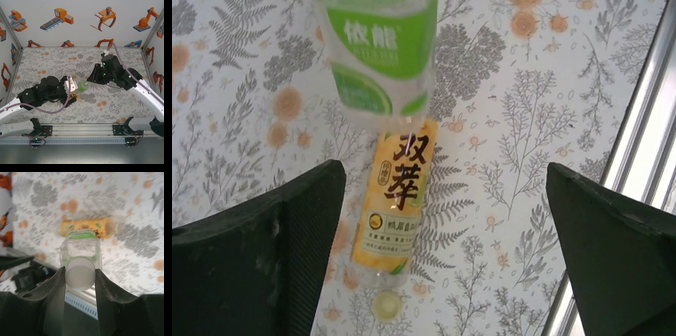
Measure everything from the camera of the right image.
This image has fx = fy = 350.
the yellow label at <398, 204> side relative to gripper (left/right):
Left.
end effector tip to the pale yellowish cap at <386, 305> distance:
0.304 meters.
fingertip-to-aluminium rail at <666, 134> lateral offset:
Right: 0.232 meters.
distance from fingertips to the bottle at <377, 27>:
0.071 meters.
forward end effector travel left to the aluminium rail at <666, 134>:
0.145 meters.
